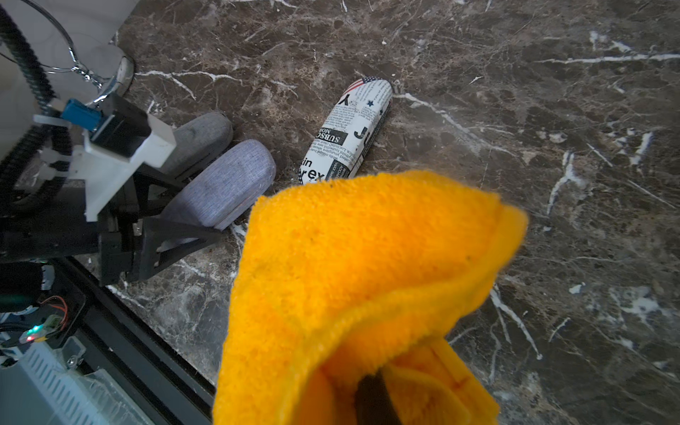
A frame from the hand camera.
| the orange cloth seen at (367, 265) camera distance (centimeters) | 7.4 |
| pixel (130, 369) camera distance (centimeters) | 29.2 |
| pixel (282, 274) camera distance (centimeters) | 8.3 |
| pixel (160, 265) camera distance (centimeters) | 24.6 |
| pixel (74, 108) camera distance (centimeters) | 15.8 |
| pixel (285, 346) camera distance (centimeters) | 7.8 |
